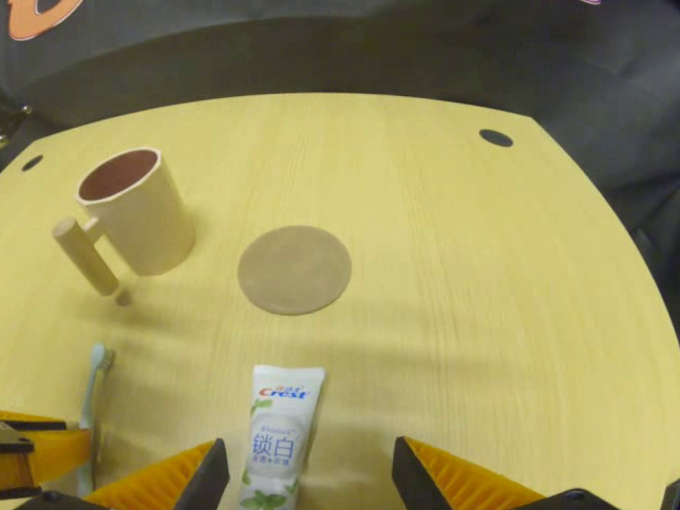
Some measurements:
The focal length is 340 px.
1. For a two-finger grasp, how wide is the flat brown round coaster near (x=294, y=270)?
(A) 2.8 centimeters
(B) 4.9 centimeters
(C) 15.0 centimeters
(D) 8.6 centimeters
D
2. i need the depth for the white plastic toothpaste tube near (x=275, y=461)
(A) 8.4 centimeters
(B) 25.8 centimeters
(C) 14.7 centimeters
C
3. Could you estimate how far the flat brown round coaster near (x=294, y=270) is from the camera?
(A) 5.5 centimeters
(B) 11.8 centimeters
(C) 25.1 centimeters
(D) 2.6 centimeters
C
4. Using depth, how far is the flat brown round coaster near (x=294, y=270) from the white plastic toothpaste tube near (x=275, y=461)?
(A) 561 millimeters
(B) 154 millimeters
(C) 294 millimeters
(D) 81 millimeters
B
